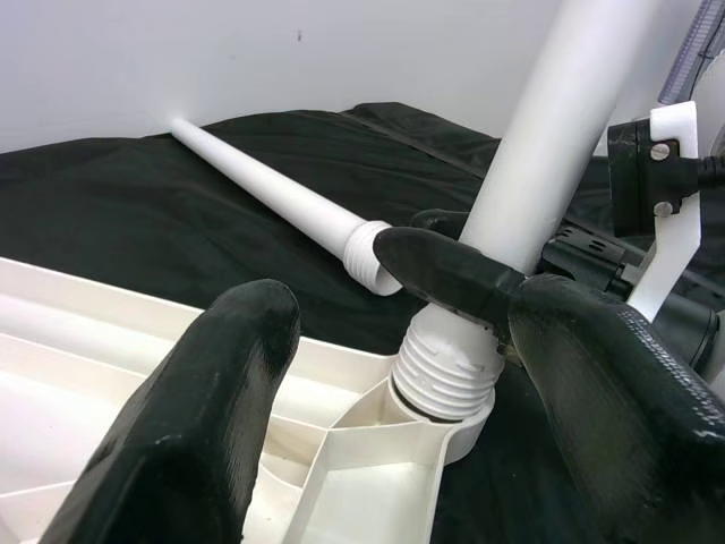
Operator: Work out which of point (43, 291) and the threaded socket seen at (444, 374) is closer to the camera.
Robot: That's the threaded socket seen at (444, 374).
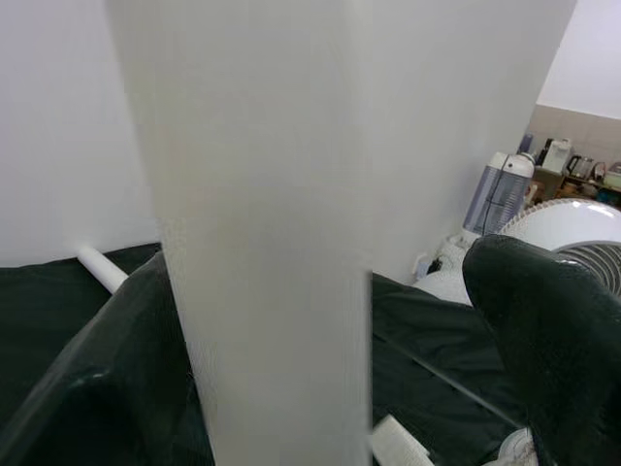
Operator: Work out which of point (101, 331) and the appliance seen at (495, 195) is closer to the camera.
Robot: That's point (101, 331).
